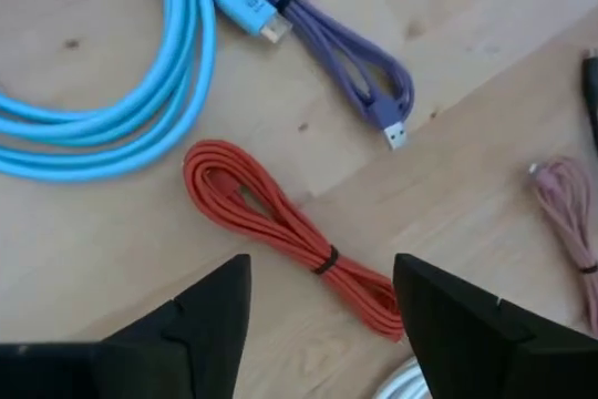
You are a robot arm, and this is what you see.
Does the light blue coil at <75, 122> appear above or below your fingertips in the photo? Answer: above
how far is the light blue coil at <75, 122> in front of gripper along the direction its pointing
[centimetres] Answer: 6.4 cm
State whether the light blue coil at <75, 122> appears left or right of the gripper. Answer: left
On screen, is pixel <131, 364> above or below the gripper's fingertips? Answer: below
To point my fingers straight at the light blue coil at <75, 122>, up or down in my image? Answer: up
